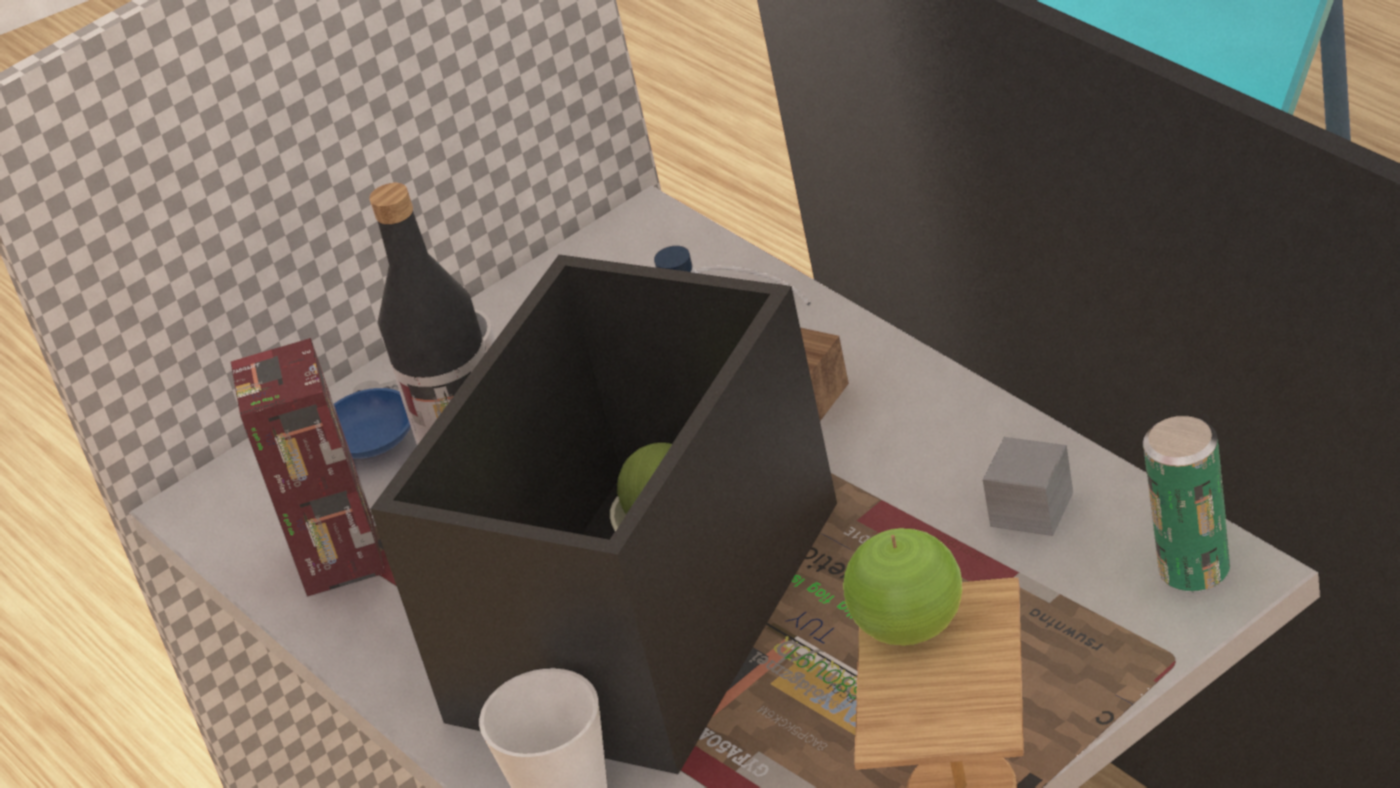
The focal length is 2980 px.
hey which is further back, the can @ (1187,503) or the bowl @ (372,421)
Reply in plain English. The bowl.
Distance, the bowl @ (372,421) to the can @ (1187,503), in m? Reply in plain English. They're about 0.75m apart.
Please tell me the depth of the point at (503,338) as seen from the camera. [m] Reply in plain English. 2.24m, roughly.
Distance between the box @ (307,466) and the cube @ (1028,486) please
[m] Reply in plain English. Straight line: 0.56m.
does the box @ (307,466) sit further than 1m away from the lens
Answer yes or no. Yes
What's the distance from my viewpoint to the cube @ (1028,486), in m? Reply in plain English. That's 2.26m.
does the point at (578,469) sit further than 4m away from the lens
Answer yes or no. No
What's the z-distance of the point at (215,530) from the camera, in m? Reply in plain English. Around 2.48m.
